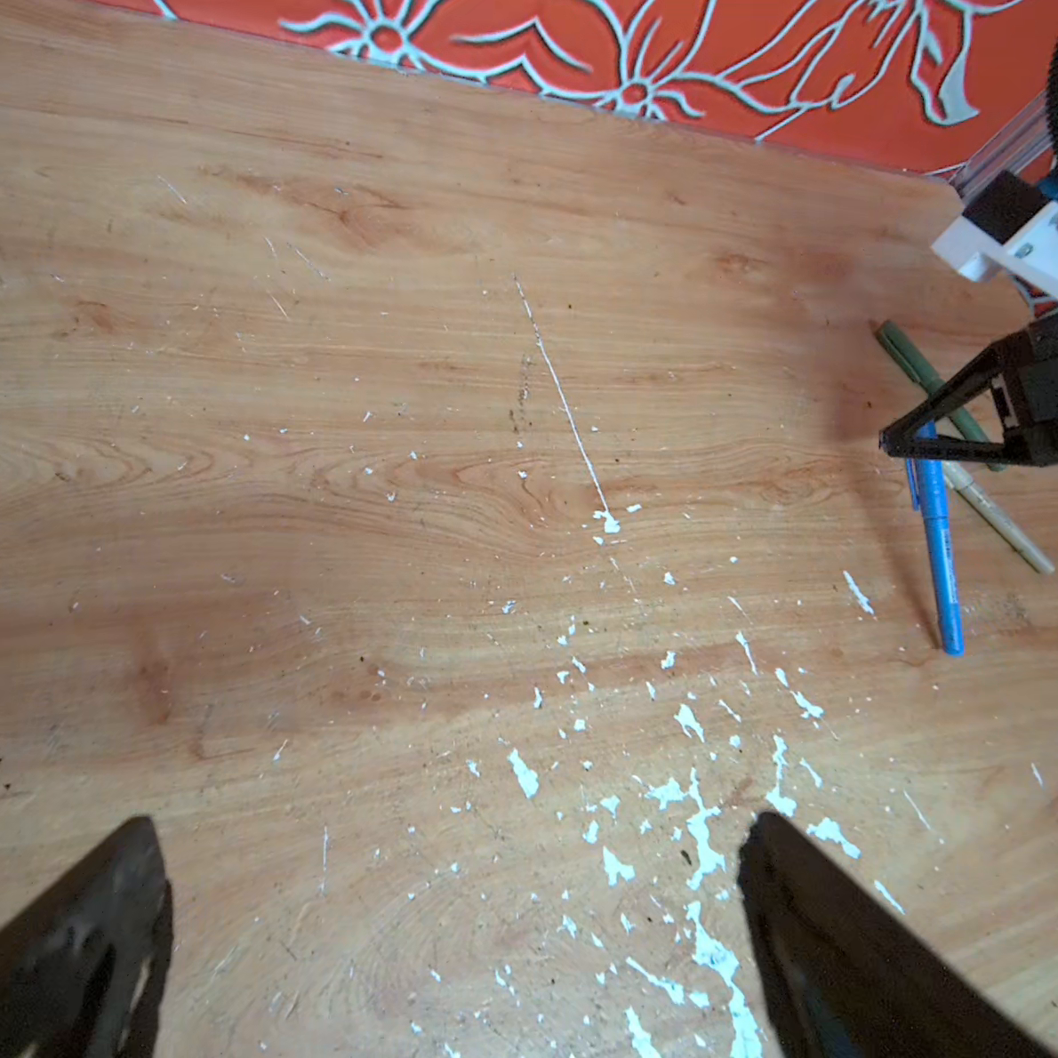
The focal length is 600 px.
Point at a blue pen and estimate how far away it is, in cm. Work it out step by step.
Location: (926, 470)
Edges: (923, 459), (957, 655)
Apparent size = √((957 - 923)² + (655 - 459)²) = 199 px
True size ≈ 11.8 cm
Distance from the camera = focal length × true size / apparent size = 600 × 11.8 / 199 = 35.6 cm
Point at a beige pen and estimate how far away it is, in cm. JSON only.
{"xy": [1033, 556], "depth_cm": 43.6}
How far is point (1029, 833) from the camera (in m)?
0.34
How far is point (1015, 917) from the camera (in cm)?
31.9
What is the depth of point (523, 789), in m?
0.28
